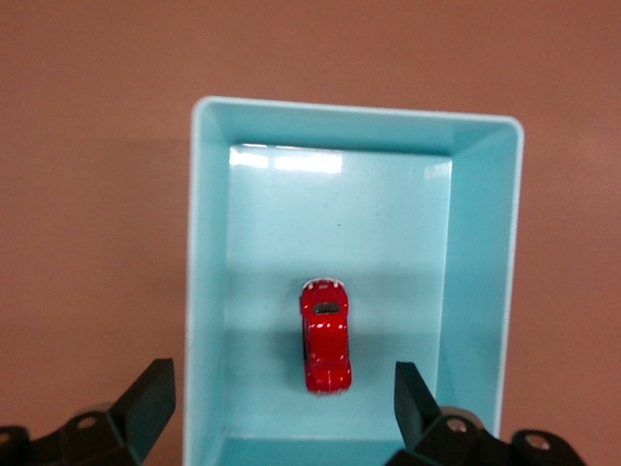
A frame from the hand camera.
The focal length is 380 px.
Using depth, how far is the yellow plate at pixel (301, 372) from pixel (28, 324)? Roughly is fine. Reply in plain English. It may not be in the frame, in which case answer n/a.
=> n/a
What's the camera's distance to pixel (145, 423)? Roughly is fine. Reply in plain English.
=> It's 123 millimeters away.
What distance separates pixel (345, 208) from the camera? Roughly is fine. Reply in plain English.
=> Roughly 374 millimeters.
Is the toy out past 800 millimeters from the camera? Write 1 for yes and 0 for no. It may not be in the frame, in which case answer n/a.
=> 0
